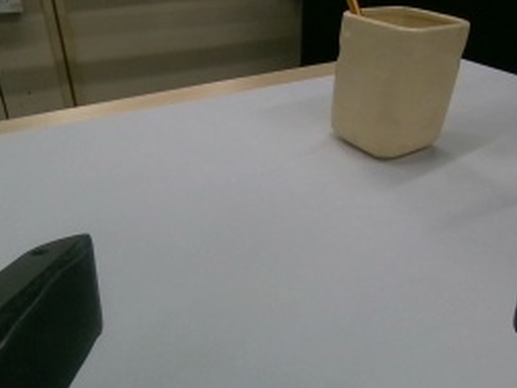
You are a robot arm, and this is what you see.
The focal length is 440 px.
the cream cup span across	10cm
